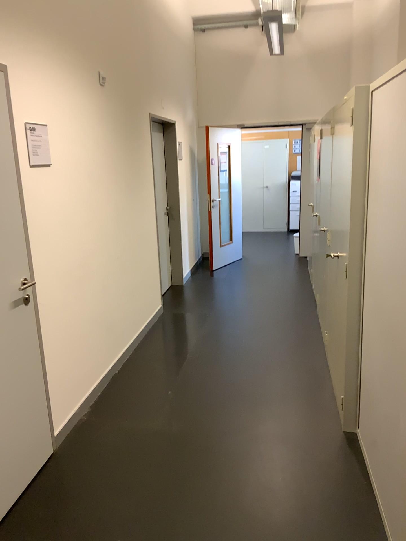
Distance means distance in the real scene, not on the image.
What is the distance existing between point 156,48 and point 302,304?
10.1 ft

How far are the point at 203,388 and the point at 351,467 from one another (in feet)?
3.79

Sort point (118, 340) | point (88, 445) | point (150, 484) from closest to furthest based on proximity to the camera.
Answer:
point (150, 484) → point (88, 445) → point (118, 340)

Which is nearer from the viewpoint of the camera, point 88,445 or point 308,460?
point 308,460

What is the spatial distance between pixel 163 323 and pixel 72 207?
198cm

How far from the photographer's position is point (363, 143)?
2.13 meters

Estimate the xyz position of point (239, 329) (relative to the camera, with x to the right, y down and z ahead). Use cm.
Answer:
(35, 61, 424)

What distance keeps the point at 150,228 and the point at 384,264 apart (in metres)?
2.75

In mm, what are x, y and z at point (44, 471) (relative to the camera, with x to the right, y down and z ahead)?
(-838, 1099, 2389)

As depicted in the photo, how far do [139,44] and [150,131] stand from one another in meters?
0.77

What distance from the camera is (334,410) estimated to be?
281 centimetres

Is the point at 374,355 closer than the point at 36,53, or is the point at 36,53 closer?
the point at 374,355

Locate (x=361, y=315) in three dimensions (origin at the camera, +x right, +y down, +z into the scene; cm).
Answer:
(79, 25, 222)

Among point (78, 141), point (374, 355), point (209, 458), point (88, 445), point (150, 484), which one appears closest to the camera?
point (374, 355)

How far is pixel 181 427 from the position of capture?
2715 millimetres

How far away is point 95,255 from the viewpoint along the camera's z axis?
3.14 m

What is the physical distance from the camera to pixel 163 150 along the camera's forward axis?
4.92 m

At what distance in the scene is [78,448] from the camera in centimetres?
256

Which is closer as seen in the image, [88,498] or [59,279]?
[88,498]

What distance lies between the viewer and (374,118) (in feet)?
6.48

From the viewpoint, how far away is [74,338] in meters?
2.80

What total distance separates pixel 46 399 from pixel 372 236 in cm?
189

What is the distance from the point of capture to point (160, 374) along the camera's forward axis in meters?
3.42
